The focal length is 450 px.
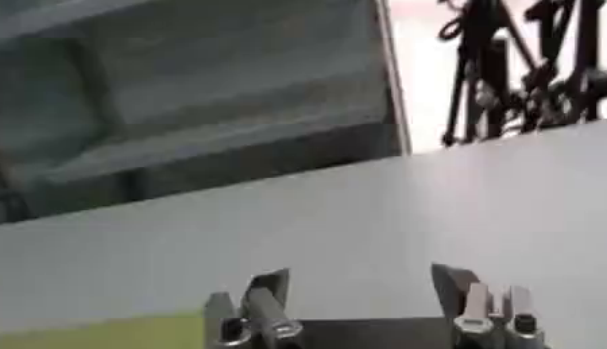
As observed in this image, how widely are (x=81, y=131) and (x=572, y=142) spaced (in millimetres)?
1306

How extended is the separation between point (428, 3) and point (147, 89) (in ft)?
3.061

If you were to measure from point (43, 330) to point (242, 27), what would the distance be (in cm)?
112.0

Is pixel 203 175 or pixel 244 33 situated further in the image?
pixel 203 175

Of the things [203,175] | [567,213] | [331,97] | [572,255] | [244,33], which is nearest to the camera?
[572,255]

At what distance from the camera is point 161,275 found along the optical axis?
44.8cm

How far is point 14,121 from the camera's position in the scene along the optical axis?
46.03 inches

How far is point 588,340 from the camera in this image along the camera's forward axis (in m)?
0.230

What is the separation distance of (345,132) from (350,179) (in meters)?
0.912

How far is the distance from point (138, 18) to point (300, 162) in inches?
26.00

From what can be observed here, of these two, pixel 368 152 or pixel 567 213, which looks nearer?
pixel 567 213

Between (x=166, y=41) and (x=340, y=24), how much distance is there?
0.546 m

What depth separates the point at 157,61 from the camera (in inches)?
58.20

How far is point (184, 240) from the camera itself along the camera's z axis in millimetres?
503

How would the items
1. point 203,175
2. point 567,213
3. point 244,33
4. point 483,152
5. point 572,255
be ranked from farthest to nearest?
1. point 203,175
2. point 244,33
3. point 483,152
4. point 567,213
5. point 572,255

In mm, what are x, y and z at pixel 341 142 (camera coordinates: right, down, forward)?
(126, -103, 1432)

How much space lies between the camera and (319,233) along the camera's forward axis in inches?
16.88

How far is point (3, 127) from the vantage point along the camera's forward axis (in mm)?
1139

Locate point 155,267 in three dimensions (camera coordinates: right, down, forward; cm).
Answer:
(-14.7, 9.4, 46.6)

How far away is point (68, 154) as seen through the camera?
1.309 m

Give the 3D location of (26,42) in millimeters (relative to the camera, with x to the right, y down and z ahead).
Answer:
(-674, -323, 1178)

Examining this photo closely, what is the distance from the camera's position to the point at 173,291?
411 millimetres

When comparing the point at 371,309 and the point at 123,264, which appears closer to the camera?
the point at 371,309
